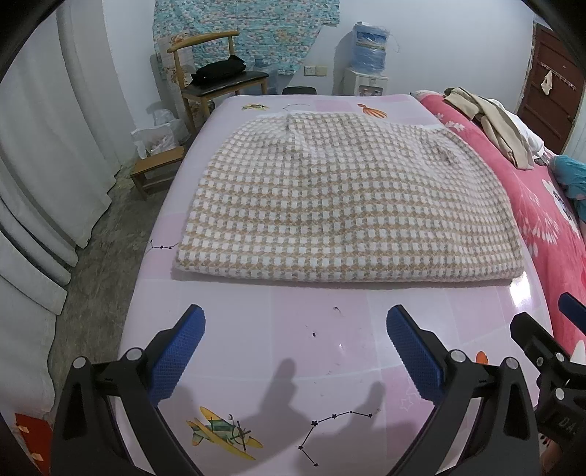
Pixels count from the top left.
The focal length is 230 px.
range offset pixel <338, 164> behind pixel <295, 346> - 4.8 centimetres.
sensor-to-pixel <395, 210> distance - 19.5 centimetres.
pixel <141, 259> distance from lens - 73.6 centimetres.
